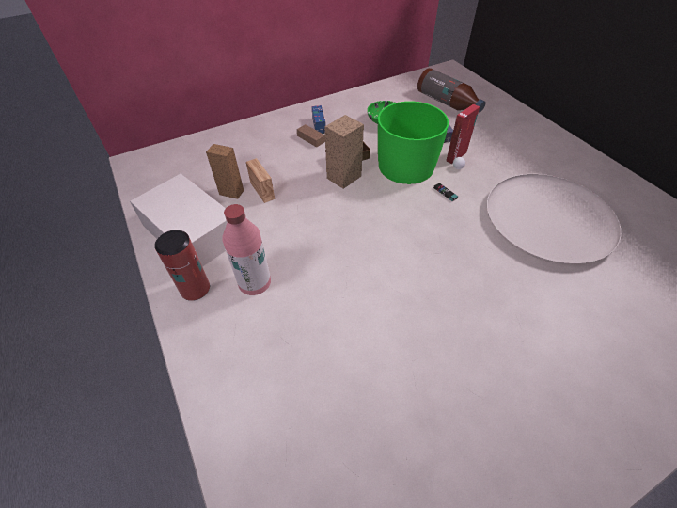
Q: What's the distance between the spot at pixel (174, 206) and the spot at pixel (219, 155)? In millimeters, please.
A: 134 mm
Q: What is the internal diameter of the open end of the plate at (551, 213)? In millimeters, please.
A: 254 mm
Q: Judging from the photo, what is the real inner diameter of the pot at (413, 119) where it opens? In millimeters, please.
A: 143 mm
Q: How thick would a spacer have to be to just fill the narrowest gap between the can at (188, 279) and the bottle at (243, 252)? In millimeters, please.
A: 49 mm
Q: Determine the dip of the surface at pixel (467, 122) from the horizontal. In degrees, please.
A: 89 deg
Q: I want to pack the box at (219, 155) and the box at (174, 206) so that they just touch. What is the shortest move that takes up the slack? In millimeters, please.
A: 50 mm
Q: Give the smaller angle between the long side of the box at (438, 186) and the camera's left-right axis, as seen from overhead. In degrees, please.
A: 53 deg
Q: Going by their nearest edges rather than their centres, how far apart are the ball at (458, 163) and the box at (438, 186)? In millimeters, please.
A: 68 mm
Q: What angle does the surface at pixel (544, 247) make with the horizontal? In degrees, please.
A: 0 deg
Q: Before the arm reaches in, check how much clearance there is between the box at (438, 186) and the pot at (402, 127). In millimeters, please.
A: 29 mm
